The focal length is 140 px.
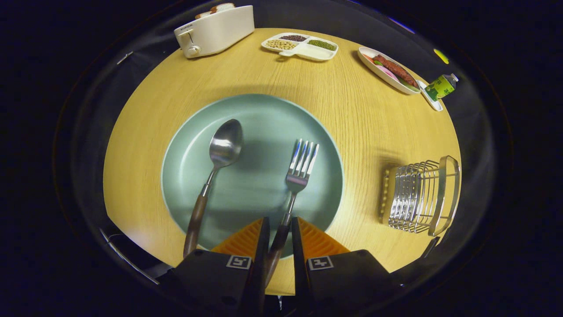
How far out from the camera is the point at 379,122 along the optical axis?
0.616 feet

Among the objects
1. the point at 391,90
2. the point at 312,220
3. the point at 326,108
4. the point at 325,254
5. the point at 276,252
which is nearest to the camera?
the point at 325,254

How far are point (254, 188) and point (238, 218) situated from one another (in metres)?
0.044

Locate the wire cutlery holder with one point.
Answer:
(418, 196)

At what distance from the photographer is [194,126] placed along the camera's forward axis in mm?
143

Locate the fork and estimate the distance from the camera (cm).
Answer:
(301,165), 15.7 cm

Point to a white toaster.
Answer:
(215, 31)

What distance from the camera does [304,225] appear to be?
124 millimetres

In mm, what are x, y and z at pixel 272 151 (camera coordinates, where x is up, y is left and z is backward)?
(16, 14, -161)

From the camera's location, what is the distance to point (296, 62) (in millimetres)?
205

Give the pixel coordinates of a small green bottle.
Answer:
[441, 86]

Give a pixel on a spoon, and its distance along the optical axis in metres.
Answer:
(222,149), 0.147 metres

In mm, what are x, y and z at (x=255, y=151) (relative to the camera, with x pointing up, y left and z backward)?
(17, 34, -160)

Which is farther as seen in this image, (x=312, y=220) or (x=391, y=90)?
(x=391, y=90)

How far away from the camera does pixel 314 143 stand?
0.160 m

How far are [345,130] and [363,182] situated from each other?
0.273 feet

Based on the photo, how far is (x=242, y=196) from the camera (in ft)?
0.493

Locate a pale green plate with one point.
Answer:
[264, 114]

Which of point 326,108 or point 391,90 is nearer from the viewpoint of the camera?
point 326,108

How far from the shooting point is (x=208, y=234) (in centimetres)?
13.2

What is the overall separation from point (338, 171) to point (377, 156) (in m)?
0.084

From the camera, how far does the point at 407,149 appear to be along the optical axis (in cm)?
18.1

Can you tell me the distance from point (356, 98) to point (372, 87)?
0.073 meters
